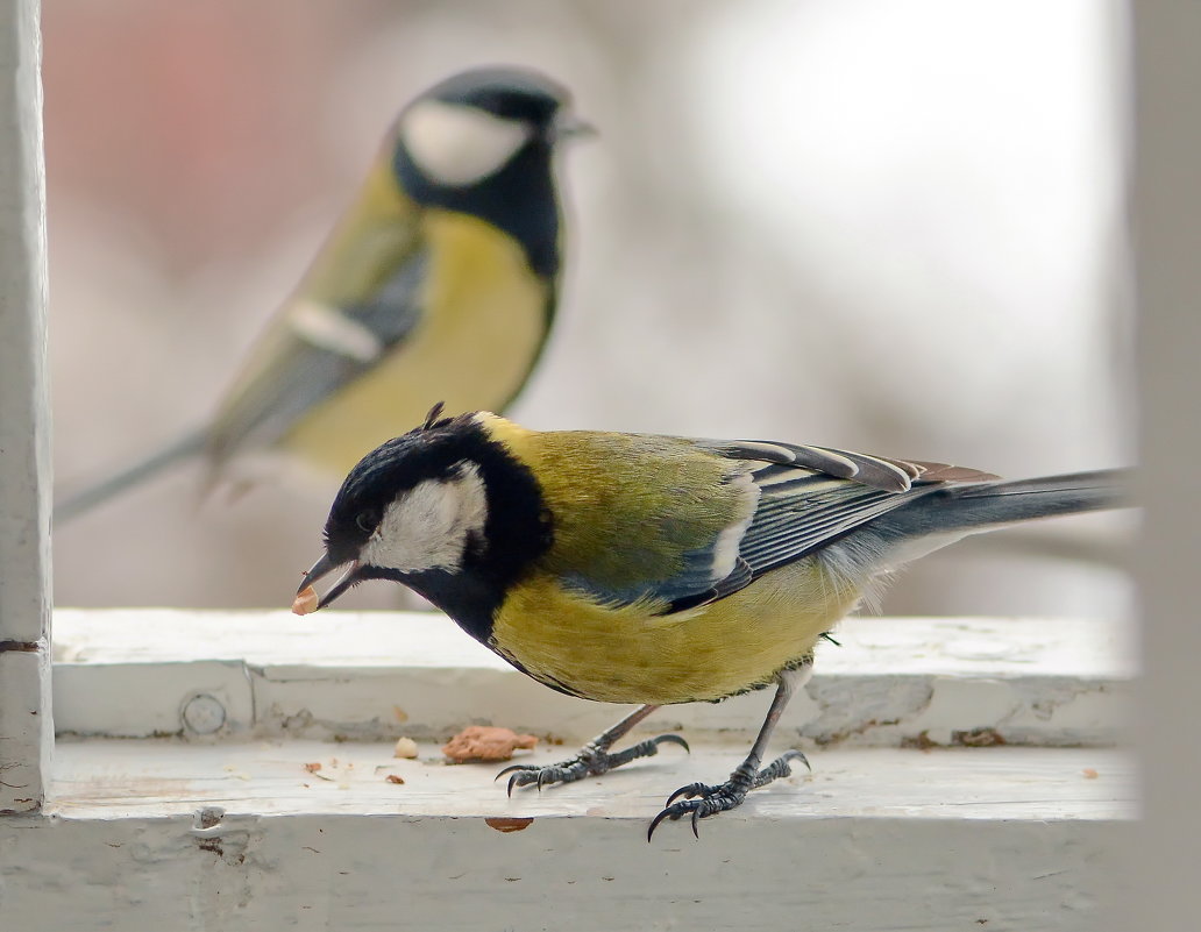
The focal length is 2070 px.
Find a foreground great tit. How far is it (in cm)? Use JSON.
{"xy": [653, 559], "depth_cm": 32.8}
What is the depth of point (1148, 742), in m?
0.21
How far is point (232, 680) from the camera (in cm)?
35.0
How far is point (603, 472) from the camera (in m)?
0.34
